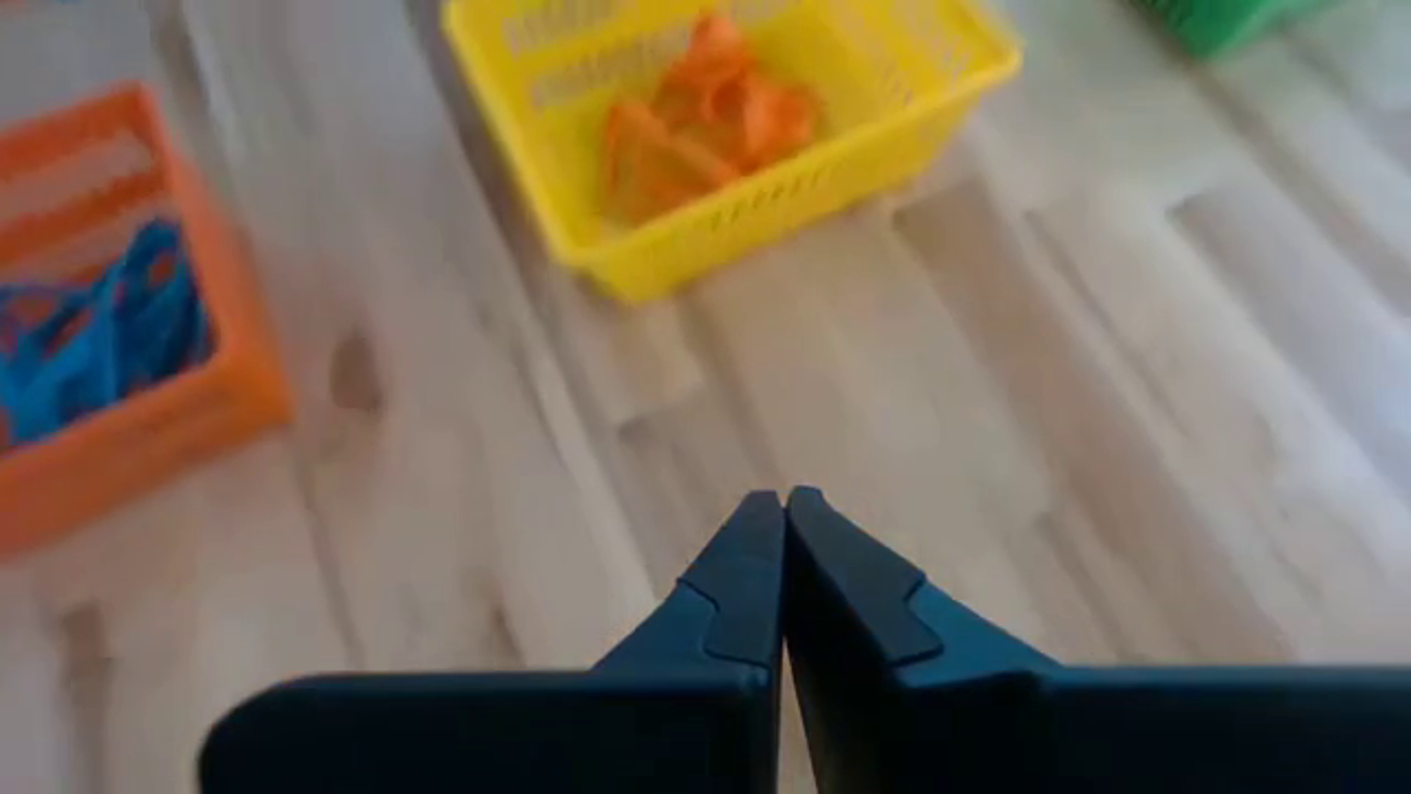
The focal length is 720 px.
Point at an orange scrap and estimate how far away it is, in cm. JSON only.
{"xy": [722, 124], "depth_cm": 25.8}
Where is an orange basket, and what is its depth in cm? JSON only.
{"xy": [95, 168], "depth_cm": 24.3}
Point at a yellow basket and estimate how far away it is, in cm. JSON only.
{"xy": [898, 62], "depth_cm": 25.8}
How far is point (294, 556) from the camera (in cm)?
22.9
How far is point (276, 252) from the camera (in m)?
0.27
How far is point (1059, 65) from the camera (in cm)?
28.2
